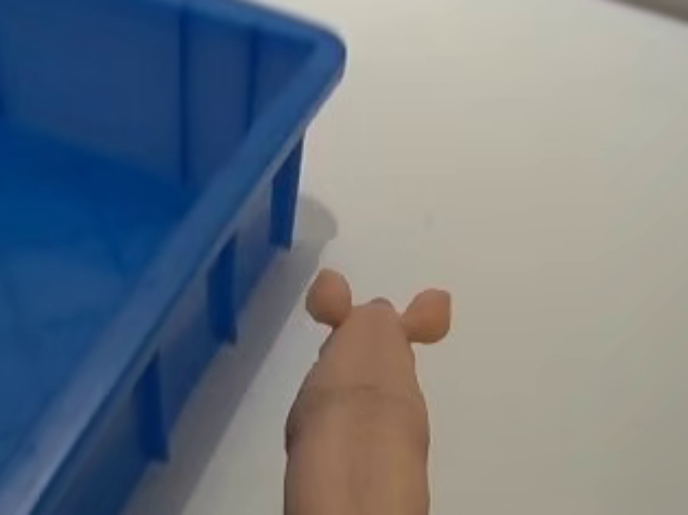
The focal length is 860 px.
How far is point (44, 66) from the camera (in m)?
0.30
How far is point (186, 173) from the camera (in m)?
0.31
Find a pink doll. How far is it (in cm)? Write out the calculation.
Location: (352, 454)
Edge pixels: (284, 489), (429, 506)
Span in pixels = √((429 − 284)² + (506 − 489)²) = 146 px
Physical span ≈ 2.8 cm
Depth = focal length × physical span / span in pixels = 860 × 2.8 / 146 = 16.5 cm
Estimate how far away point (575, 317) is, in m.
0.30
